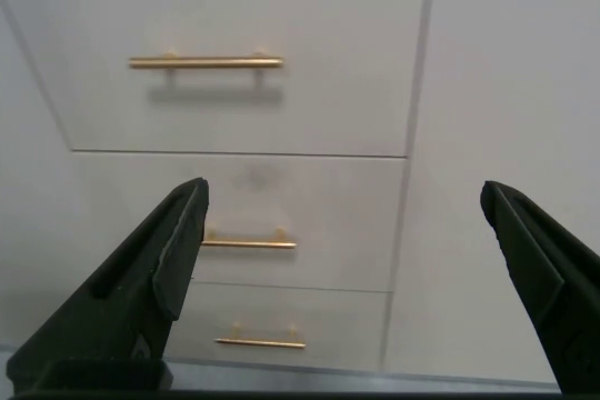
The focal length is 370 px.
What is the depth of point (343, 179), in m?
0.432
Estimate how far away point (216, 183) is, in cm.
44.2
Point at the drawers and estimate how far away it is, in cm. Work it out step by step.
Location: (245, 112)
Edge pixels: (43, 77), (411, 77)
Apparent size = 411 - 43 = 368 px
True size: about 37.5 cm
Depth = focal length * true size / apparent size = 370 * 37.5 / 368 = 37.7 cm
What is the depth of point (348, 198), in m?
0.448
